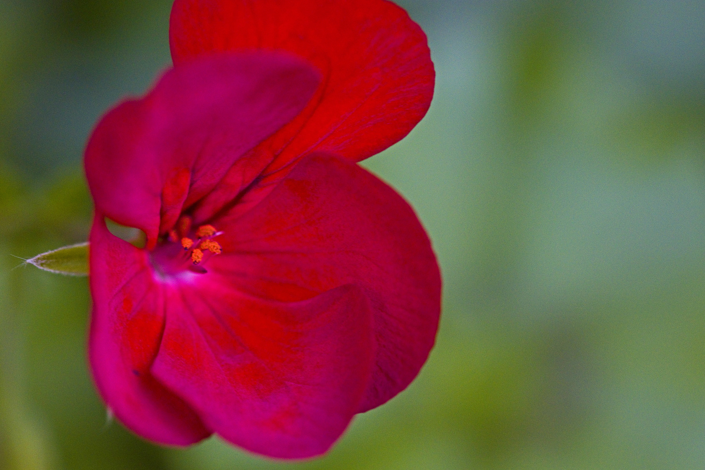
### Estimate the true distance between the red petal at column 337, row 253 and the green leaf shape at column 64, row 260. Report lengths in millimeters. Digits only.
29

